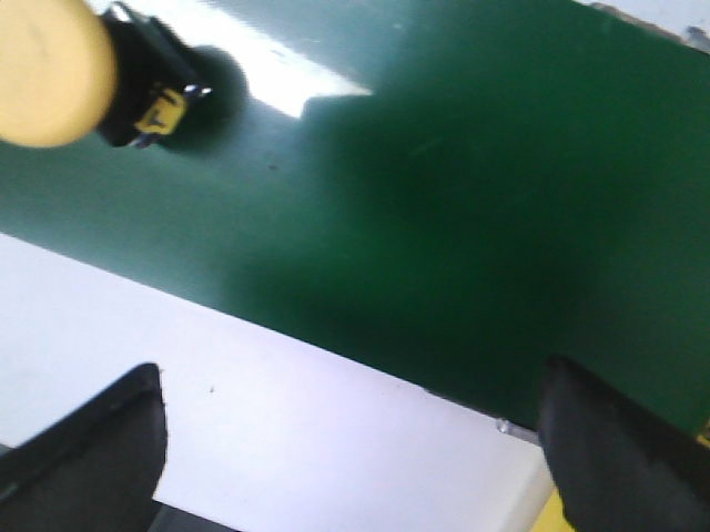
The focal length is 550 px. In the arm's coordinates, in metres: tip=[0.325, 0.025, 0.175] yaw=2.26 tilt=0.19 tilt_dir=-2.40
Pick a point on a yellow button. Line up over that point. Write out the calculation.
Yellow button: pixel (58, 61)
Going straight down, the gripper lands at: (364, 299)
Gap right in the image ≈ -0.055 m
Gap up in the image ≈ 0.070 m
Image right, in the arm's axes = (cos(yaw), sin(yaw)) = (cos(2.26), sin(2.26)) = (-0.636, 0.772)
Image up, in the arm's axes = (-sin(yaw), cos(yaw)) = (-0.772, -0.636)
Move = gap right · image right + gap up · image up = -0.055 · (-0.636, 0.772) + 0.070 · (-0.772, -0.636) = (-0.019, -0.087) m
Target = tip + move = (0.325, 0.025) + (-0.019, -0.087) = (0.306, -0.062) m
Length of the move = √((-0.019)² + (-0.087)²) = 0.089 m
Lined up already (within 0.02 m)? 0.089 ≥ 0.02, so no
